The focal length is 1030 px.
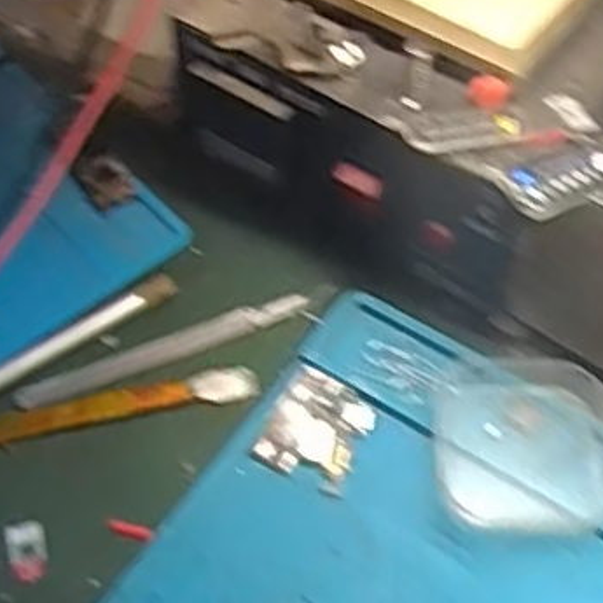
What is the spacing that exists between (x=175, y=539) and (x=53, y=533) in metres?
0.043

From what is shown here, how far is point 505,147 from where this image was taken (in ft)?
1.196

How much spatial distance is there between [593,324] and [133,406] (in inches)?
7.15

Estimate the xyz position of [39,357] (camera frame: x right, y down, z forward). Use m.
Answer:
(-0.102, 0.021, 0.410)

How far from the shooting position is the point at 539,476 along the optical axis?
0.383m

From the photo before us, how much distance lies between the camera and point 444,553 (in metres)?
0.368

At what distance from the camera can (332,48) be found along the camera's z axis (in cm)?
38.5

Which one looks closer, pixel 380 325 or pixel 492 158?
pixel 492 158

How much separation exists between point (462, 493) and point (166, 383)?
119 millimetres

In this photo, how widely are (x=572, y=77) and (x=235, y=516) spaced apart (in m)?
0.204

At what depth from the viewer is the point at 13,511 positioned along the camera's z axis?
0.377 meters

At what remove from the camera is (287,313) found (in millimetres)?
432

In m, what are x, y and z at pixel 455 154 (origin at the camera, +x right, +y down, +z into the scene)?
(0.054, -0.052, 0.361)

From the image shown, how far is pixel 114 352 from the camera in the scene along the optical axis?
0.419 metres

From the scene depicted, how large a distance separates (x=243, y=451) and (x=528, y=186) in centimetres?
14.2

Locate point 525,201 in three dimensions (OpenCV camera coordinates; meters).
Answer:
(0.075, -0.033, 0.343)

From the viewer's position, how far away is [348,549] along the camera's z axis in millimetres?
368

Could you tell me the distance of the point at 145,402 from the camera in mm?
404

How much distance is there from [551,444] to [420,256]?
0.090 metres

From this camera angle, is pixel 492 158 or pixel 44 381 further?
pixel 44 381

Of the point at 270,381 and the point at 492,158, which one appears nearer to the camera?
the point at 492,158
